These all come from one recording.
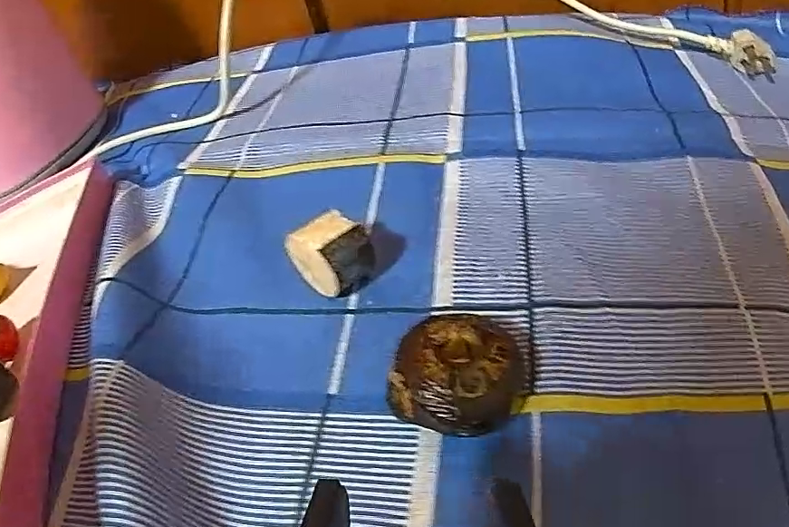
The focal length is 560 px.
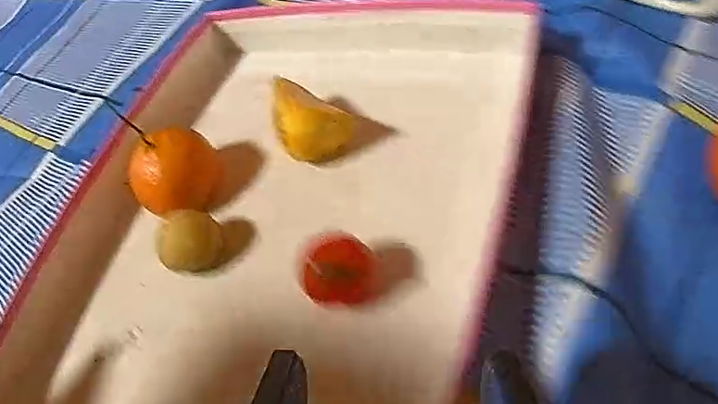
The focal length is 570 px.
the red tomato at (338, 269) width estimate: 1.0 inches.
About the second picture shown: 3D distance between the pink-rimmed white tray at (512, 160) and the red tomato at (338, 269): 2.7 inches.
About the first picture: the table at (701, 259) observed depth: 9.0 inches.
